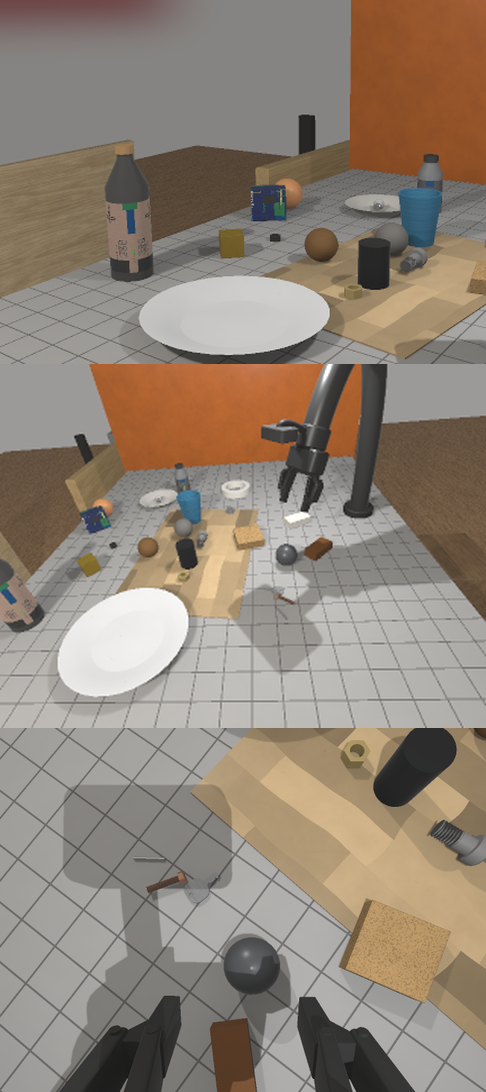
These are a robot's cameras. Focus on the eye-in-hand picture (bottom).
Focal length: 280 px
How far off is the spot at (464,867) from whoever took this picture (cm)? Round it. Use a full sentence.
In camera coordinates, the spot at (464,867) has a depth of 31 cm.
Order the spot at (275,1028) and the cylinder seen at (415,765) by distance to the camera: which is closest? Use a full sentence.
Checking the spot at (275,1028) against the cylinder seen at (415,765), the one with less depth is the cylinder seen at (415,765).
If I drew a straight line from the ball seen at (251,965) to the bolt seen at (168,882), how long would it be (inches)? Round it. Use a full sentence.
The direct distance between the ball seen at (251,965) and the bolt seen at (168,882) works out to 5 in.
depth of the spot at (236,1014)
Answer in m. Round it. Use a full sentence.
The z-distance from the camera to the spot at (236,1014) is 0.31 m.
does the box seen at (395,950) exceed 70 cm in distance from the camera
no
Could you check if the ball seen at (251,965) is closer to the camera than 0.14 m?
no
